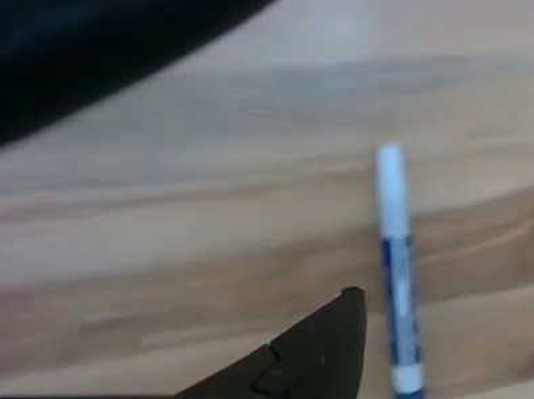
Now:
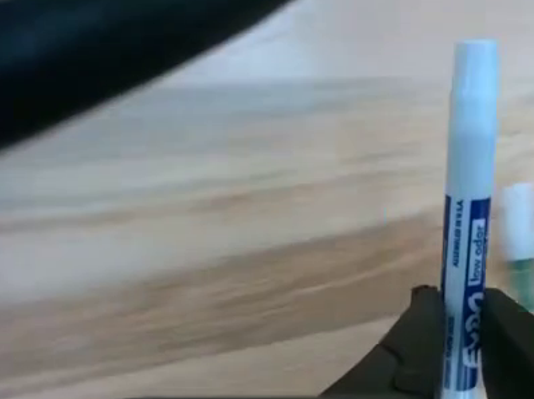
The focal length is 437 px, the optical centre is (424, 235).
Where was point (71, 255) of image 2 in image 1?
[217, 222]
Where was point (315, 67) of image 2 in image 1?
[436, 42]
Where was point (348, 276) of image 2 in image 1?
[459, 249]
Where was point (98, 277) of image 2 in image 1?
[238, 244]
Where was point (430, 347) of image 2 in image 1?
on the gripper
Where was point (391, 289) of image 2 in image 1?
[499, 263]
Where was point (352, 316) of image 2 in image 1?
[461, 288]
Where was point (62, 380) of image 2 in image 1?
[207, 338]
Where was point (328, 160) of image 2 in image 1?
[444, 133]
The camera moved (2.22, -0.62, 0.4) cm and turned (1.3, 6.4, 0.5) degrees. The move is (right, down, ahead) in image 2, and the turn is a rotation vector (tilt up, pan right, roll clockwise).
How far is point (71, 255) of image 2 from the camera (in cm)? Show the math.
Match in image 1: (217, 222)
Lens distortion: small
Corrected for the turn = (217, 222) rotated by (-1.3, -6.4, -0.5) degrees = (154, 234)
Shift in x = 154 - 71 = 83 px
Pixels from centre = 154 - 424 = -270 px
Depth = (focal length * move right - pixels from centre * move ahead) / shift = (437 * 2.22 - (-270) * 0.4) / 83 = (970.14 - (-108)) / 83 = 1078.14 / 83 = 13.0 cm
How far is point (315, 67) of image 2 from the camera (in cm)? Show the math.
Match in image 1: (436, 42)
Lens distortion: small
Corrected for the turn = (436, 42) rotated by (-1.3, -6.4, -0.5) degrees = (386, 53)
Shift in x = 386 - 315 = 71 px
Pixels from centre = 386 - 424 = -38 px
Depth = (focal length * move right - pixels from centre * move ahead) / shift = (437 * 2.22 - (-38) * 0.4) / 71 = (970.14 - (-15.2)) / 71 = 985.34 / 71 = 13.9 cm
